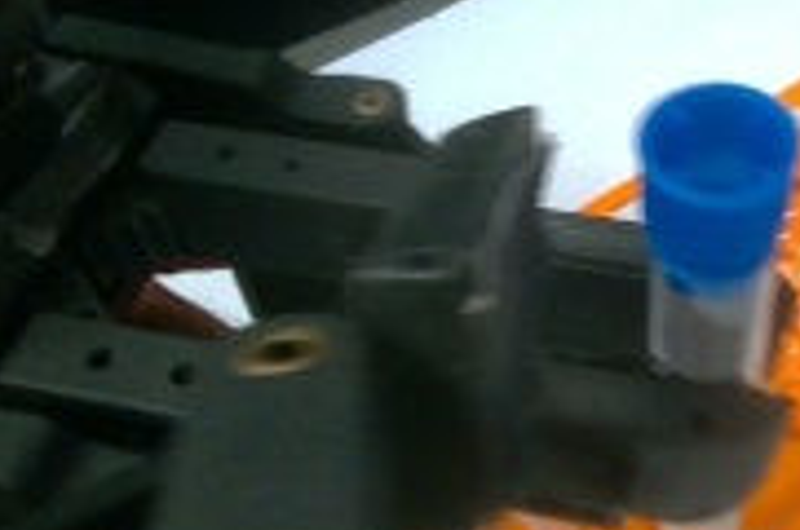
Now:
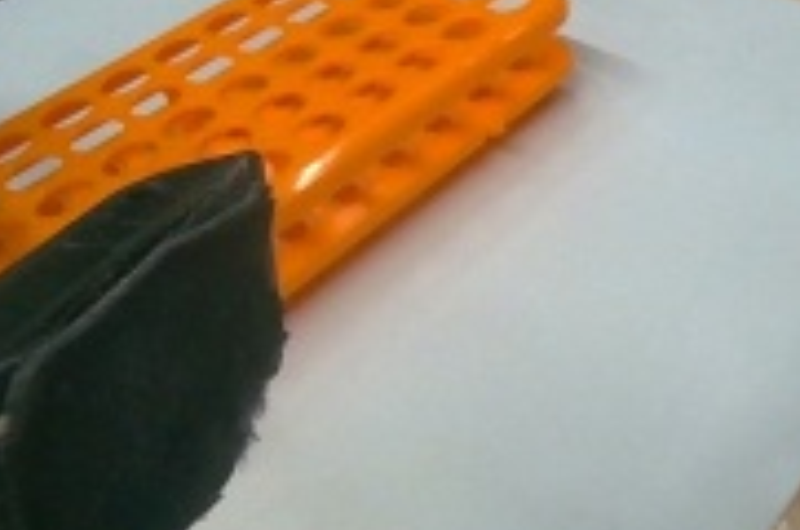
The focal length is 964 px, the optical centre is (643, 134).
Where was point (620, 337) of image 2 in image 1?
out of view
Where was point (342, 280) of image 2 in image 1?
out of view
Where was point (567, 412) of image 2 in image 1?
out of view
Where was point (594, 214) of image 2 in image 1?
out of view
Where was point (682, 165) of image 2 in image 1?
out of view
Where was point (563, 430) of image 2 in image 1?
out of view
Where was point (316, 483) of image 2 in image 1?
out of view
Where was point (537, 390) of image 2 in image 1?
out of view
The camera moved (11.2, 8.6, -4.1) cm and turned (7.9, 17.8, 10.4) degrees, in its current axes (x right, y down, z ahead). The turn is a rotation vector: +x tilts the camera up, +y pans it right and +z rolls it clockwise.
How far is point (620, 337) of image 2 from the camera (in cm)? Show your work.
In image 1: out of view, so can't triangulate
Estimated depth ≈ 29.7 cm
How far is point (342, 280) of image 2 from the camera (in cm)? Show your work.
In image 1: out of view, so can't triangulate
Estimated depth ≈ 32.9 cm
